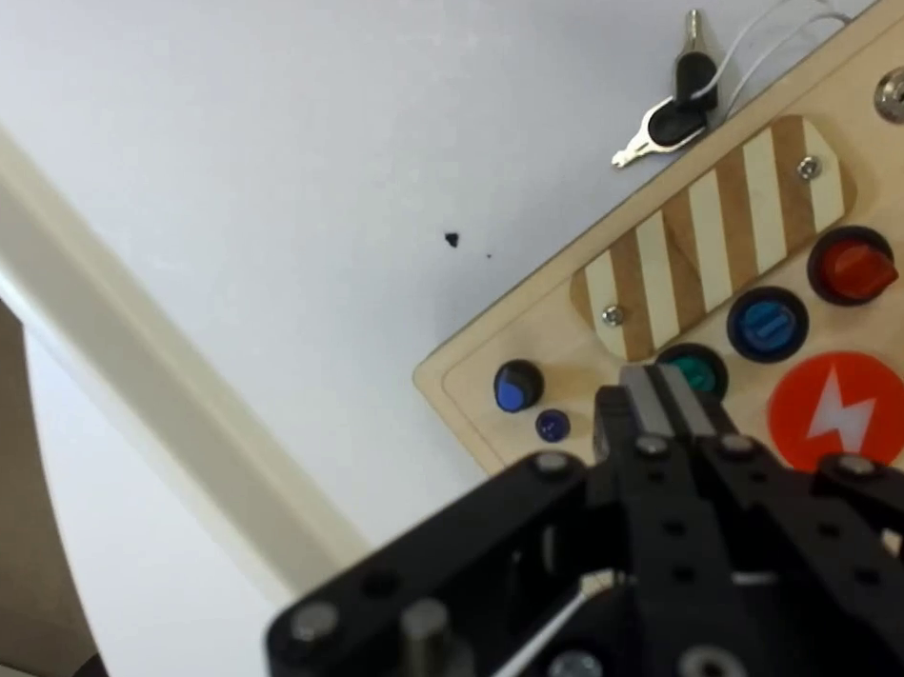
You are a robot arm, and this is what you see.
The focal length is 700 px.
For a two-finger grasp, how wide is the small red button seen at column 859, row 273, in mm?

19 mm

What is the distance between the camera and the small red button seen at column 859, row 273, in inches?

7.5 in

